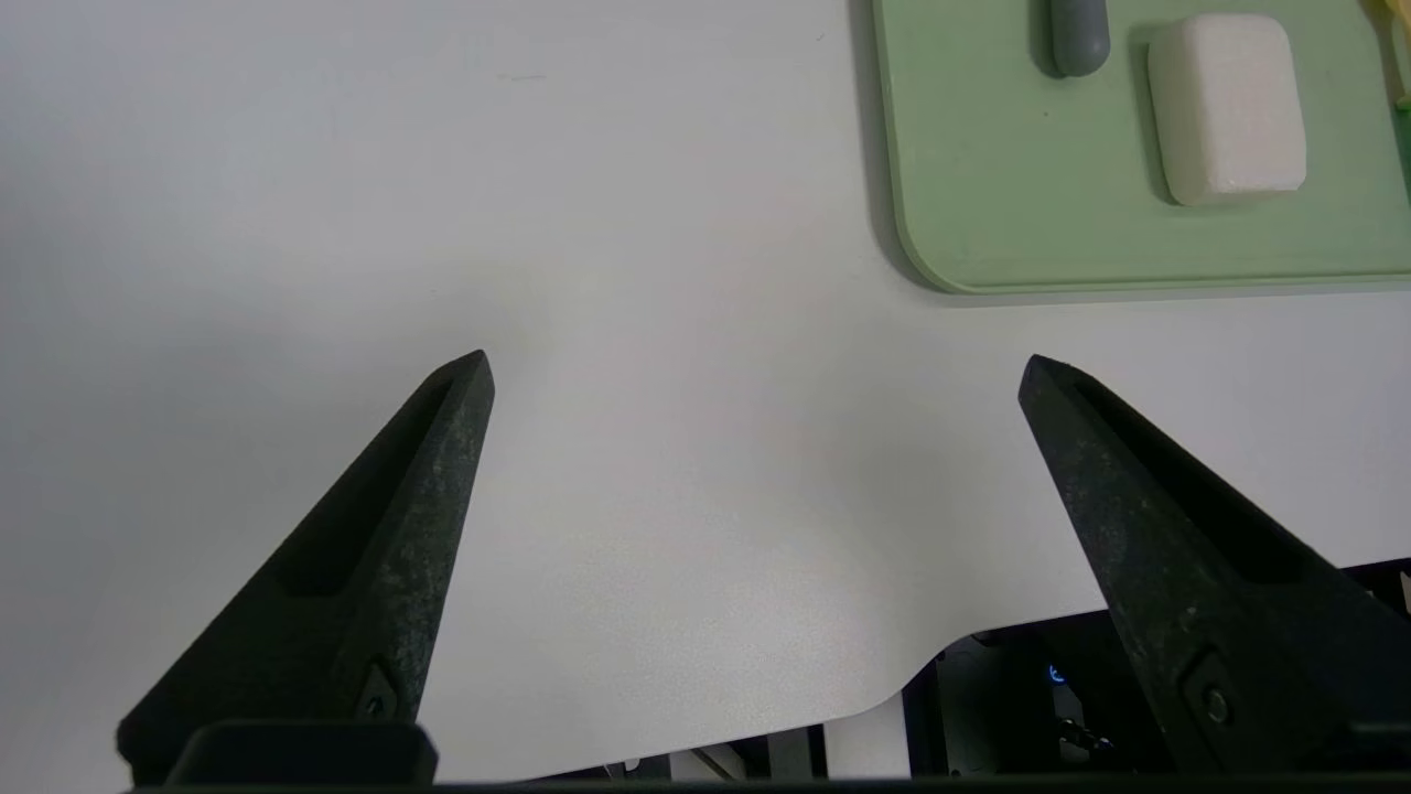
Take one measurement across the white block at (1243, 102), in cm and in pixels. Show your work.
Physical span ≈ 6.3 cm
Edge pixels: (1155, 117), (1297, 94)
Span in the image = √((1297 - 1155)² + (117 - 94)²) = 144 px
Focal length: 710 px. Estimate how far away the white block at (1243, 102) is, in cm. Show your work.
Depth = focal length · physical span / span in the image = 710 · 6.3 / 144 = 31.1 cm
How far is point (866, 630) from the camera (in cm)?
28.7
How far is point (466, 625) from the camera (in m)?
0.251
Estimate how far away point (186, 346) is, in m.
0.238
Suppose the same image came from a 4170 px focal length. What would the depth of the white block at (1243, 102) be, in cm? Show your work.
Depth = focal length · physical span / span in the image = 4170 · 6.3 / 144 = 182.4 cm
